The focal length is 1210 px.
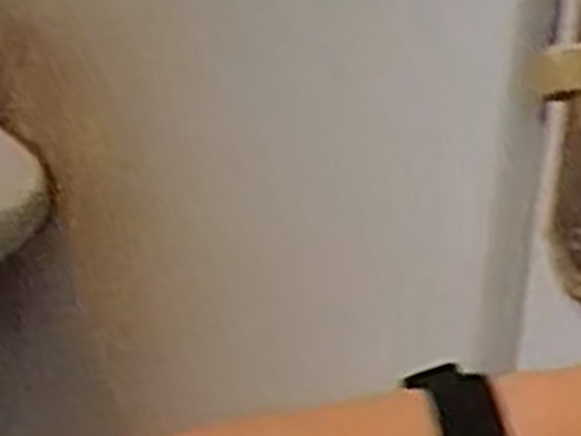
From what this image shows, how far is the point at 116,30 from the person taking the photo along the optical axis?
863mm

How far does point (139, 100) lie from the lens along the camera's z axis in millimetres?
945

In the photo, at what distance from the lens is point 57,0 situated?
0.853 m

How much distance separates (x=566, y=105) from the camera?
1.520 feet

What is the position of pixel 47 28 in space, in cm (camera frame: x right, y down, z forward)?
(-17.7, -13.7, 89.5)

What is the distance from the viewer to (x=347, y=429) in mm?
369

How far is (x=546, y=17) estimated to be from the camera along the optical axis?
49.8 cm

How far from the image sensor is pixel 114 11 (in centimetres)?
83.6

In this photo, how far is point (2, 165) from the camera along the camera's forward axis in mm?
1036

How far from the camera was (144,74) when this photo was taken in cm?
91.0
